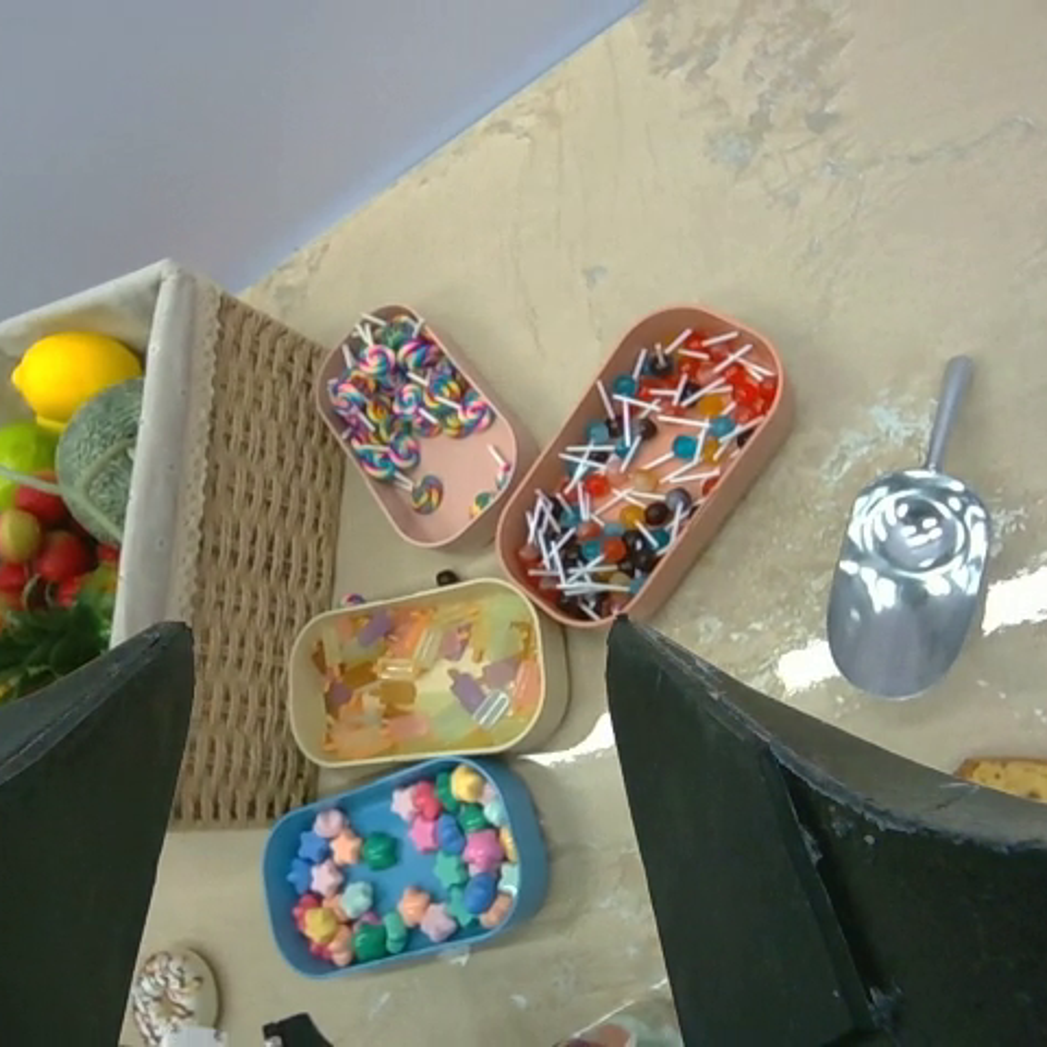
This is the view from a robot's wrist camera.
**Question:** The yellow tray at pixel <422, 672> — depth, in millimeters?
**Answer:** ~565 mm

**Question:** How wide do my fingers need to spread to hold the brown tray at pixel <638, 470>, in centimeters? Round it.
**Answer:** ~11 cm

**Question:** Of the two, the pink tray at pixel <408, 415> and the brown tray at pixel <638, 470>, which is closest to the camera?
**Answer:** the brown tray

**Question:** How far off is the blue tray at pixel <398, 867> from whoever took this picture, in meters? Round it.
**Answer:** ~0.55 m

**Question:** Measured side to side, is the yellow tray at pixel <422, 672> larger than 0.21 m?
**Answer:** no

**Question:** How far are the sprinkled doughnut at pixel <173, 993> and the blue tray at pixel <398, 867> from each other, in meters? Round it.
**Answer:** ~0.20 m

